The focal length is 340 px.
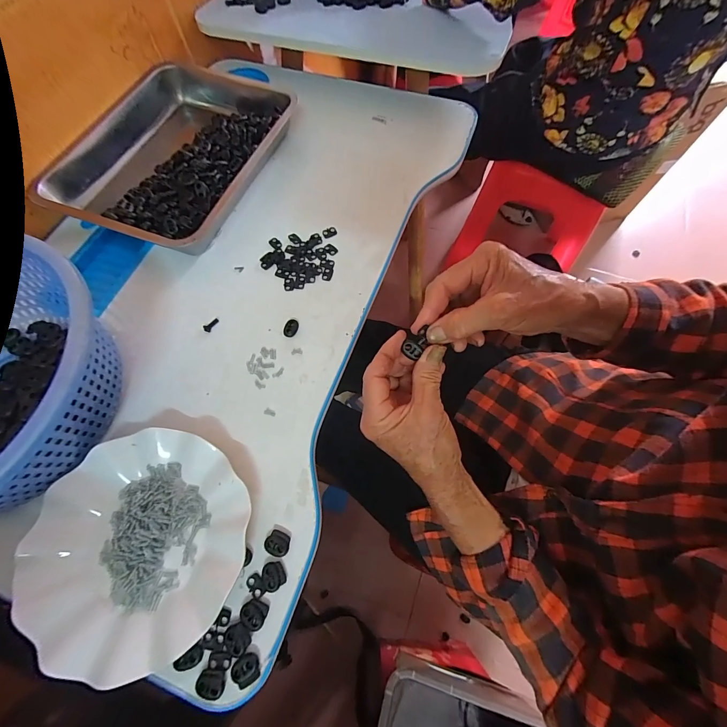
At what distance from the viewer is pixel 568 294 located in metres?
0.250

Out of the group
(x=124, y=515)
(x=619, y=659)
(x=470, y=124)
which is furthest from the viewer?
(x=470, y=124)

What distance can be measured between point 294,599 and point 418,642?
69.4cm

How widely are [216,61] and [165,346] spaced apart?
58.1 centimetres

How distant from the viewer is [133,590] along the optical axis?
0.280m

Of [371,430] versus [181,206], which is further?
[181,206]

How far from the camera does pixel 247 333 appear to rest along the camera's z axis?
380mm

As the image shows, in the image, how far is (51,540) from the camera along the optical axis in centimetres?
29.3

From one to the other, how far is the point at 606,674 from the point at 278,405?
339 mm

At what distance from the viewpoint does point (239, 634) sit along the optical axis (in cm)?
26.8

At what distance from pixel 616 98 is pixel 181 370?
78.6 centimetres

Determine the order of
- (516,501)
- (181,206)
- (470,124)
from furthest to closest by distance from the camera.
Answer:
(470,124)
(181,206)
(516,501)

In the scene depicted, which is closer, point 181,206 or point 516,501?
point 516,501

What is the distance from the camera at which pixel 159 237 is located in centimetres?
38.4

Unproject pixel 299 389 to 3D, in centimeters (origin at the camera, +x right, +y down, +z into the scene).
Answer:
(-6.7, 2.8, 35.4)

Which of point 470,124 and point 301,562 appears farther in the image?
point 470,124

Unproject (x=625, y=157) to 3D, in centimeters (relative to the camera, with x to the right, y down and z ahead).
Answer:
(51.3, -40.4, 65.7)

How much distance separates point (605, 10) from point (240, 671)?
95.6 cm

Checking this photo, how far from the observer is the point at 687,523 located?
0.774 ft

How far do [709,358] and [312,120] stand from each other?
23.49 inches

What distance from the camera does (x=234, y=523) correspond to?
0.940 ft

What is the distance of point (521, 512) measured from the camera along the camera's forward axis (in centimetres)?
34.8

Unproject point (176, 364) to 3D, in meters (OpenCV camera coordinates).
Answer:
(-0.205, 0.001, 0.369)
